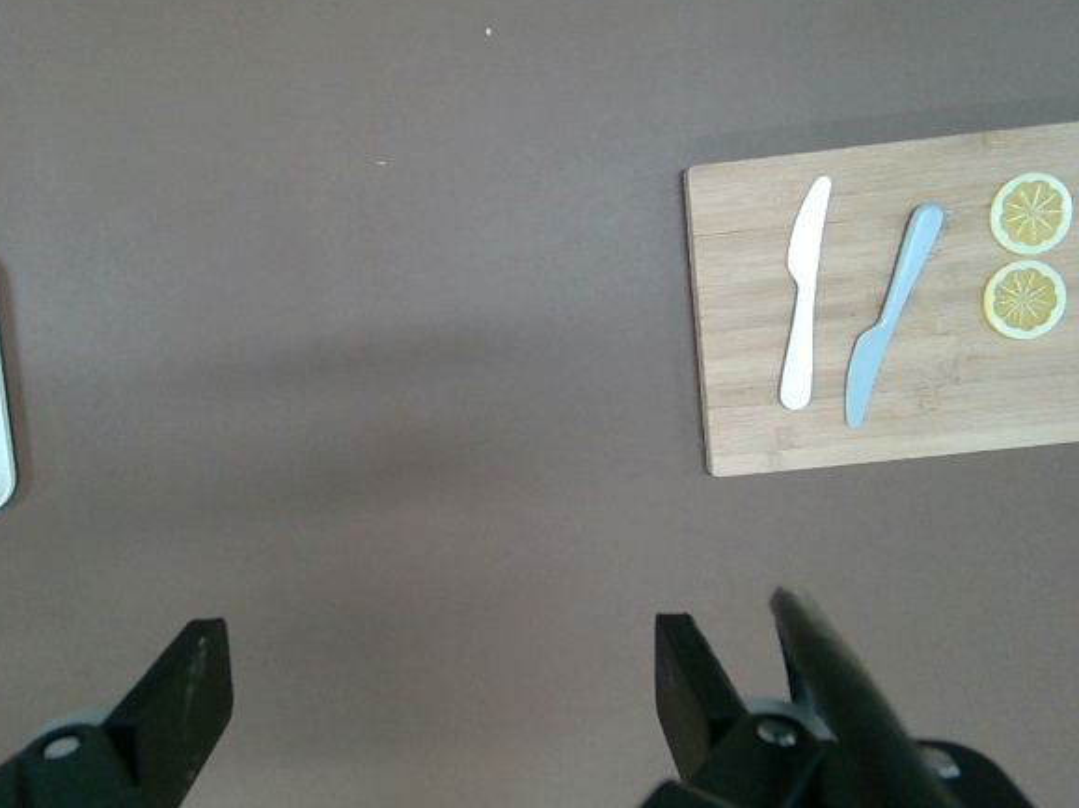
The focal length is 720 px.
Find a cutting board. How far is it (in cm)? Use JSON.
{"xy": [755, 306], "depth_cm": 54.2}
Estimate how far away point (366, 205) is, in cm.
56.0
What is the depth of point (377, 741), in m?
0.61
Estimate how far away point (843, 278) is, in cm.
53.8
